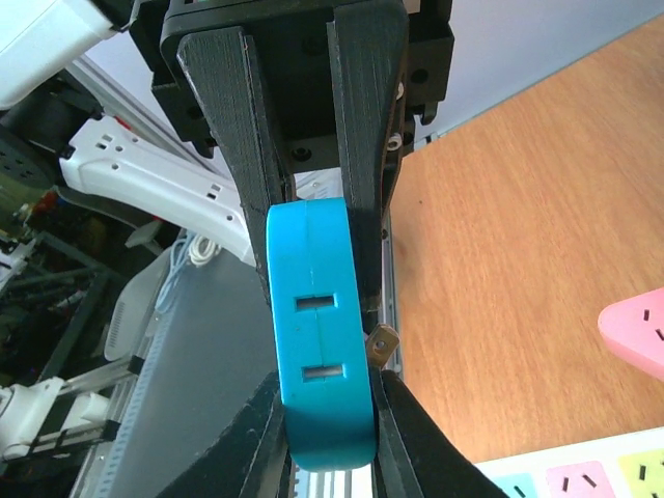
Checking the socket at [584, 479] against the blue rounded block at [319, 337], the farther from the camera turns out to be the socket.
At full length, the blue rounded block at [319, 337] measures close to 5 cm.
